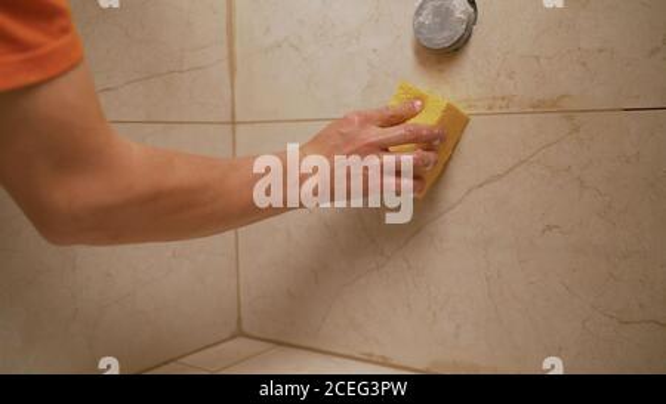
The yellow sponge seen at x=434, y=119 is how far from the camera? Roughly is fine.
86 centimeters
How broad is the yellow sponge seen at x=434, y=119? Roughly is fine.
8 centimeters
